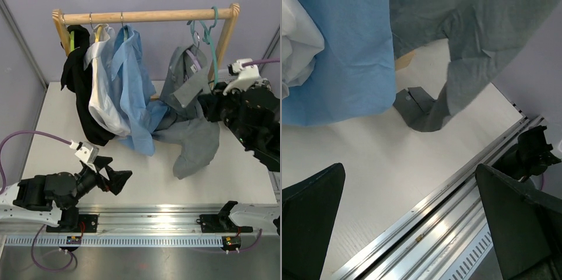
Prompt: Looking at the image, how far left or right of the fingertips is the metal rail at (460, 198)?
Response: 10.2 cm to the right, roughly.

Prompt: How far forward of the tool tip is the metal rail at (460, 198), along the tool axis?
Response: Around 14.8 cm to go.

